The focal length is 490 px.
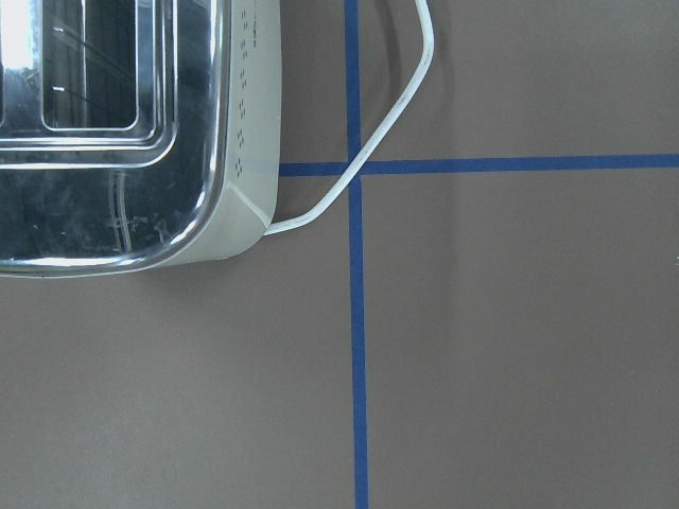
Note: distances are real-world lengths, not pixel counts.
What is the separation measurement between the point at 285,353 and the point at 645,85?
0.334 metres

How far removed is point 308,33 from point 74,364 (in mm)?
307

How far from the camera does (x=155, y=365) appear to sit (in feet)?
1.235

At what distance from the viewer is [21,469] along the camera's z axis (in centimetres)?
38.1

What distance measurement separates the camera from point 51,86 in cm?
19.8

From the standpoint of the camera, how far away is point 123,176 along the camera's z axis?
188 mm

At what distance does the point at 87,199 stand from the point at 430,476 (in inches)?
12.39

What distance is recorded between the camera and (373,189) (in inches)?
14.51

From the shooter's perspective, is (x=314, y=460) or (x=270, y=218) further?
(x=314, y=460)

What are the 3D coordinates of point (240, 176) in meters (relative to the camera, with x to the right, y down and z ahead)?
(-0.046, -0.037, 0.227)

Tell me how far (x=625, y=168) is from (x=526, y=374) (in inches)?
6.72

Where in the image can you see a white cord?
[392,117]

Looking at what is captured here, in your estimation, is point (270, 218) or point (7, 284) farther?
point (7, 284)

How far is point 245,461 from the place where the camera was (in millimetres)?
378

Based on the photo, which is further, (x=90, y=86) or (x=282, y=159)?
(x=282, y=159)

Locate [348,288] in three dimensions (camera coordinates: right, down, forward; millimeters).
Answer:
(7, 24, 372)

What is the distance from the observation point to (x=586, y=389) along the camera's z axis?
1.219ft

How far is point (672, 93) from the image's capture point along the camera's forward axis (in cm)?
36.2
